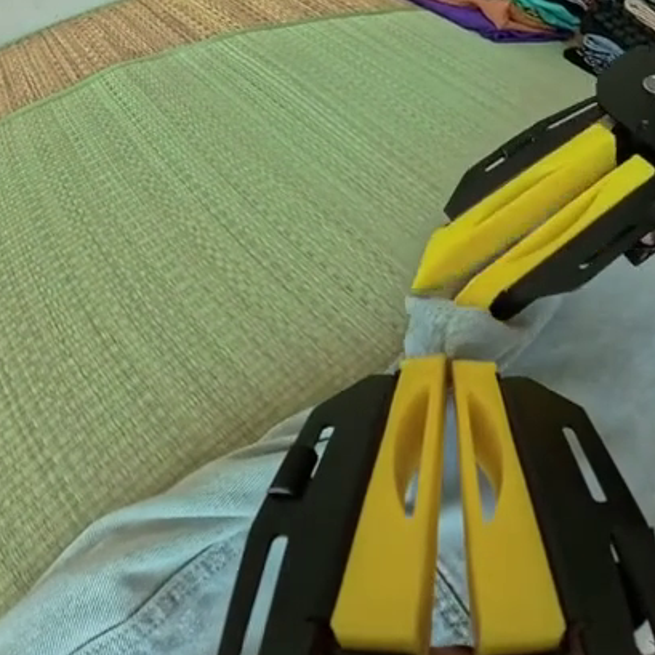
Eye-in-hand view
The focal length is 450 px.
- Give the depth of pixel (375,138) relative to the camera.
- 0.560 meters
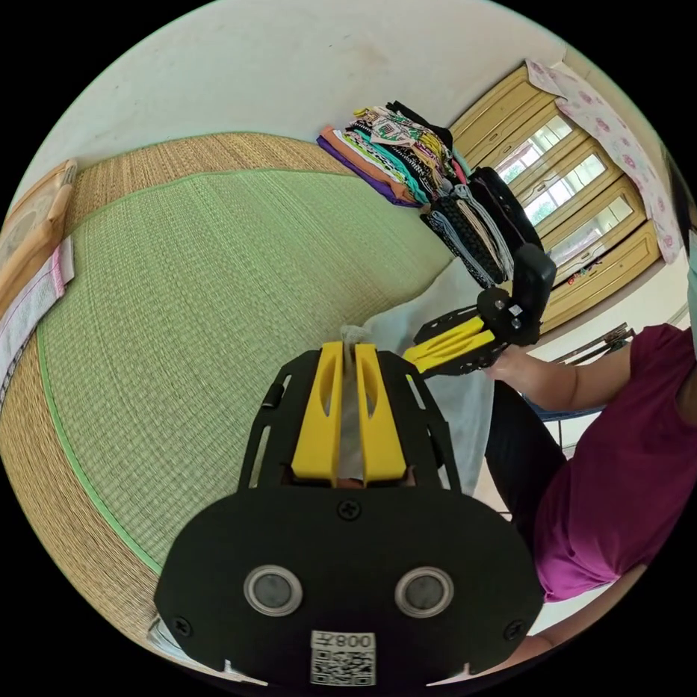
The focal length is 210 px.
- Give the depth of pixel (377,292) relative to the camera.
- 0.455 meters
